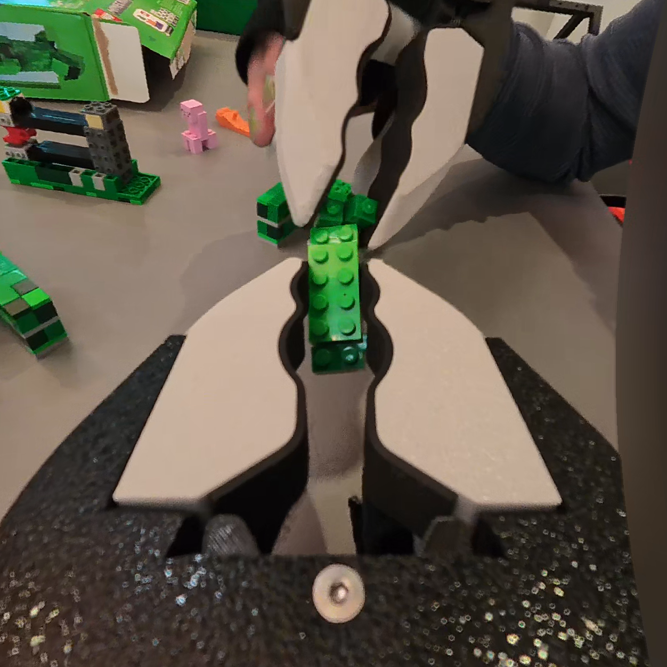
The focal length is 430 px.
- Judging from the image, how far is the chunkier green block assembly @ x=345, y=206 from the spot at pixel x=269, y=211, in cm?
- 13.5 centimetres
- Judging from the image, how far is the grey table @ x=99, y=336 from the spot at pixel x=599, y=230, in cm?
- 36.1 centimetres
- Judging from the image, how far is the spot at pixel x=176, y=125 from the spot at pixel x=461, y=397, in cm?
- 40.5 centimetres
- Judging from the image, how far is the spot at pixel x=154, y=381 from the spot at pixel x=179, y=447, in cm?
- 1.8 centimetres
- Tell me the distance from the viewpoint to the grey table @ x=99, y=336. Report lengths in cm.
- 21.7 centimetres
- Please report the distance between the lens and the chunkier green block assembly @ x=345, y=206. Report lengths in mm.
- 142 millimetres
